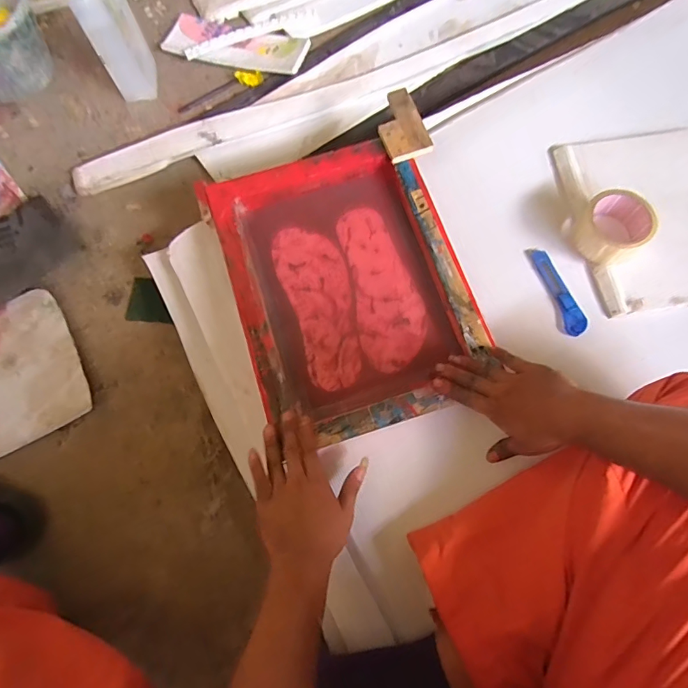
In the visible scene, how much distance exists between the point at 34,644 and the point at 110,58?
82.1 cm

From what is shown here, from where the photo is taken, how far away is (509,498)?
52.1 centimetres

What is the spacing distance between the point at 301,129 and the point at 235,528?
2.190 ft

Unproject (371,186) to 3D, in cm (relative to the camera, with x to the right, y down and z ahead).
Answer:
(4.2, -23.8, 67.9)

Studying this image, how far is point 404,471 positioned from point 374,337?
0.618 ft

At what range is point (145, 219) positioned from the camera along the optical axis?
76.9cm

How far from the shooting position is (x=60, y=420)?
657 millimetres

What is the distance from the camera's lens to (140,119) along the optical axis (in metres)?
0.818

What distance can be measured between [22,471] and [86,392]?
13.4 cm

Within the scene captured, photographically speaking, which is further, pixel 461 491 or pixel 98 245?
pixel 98 245

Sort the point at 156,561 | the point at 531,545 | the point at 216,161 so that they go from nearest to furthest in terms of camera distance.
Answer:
the point at 531,545, the point at 156,561, the point at 216,161

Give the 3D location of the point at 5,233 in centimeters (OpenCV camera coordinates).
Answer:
(-55.4, -18.0, 73.4)

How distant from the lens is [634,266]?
628 mm

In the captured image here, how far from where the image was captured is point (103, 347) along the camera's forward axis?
0.701 meters

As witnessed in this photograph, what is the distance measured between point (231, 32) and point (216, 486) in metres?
0.816

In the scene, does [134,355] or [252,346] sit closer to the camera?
[252,346]

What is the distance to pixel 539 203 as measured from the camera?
684mm

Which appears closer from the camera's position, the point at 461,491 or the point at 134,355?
the point at 461,491

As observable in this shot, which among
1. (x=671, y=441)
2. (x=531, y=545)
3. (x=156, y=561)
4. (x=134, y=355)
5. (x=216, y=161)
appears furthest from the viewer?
(x=216, y=161)

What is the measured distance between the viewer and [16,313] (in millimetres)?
704

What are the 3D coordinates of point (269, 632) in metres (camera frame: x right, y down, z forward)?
(-0.062, 0.242, 0.375)

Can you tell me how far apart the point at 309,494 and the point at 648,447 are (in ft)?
1.081

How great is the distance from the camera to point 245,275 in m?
0.615
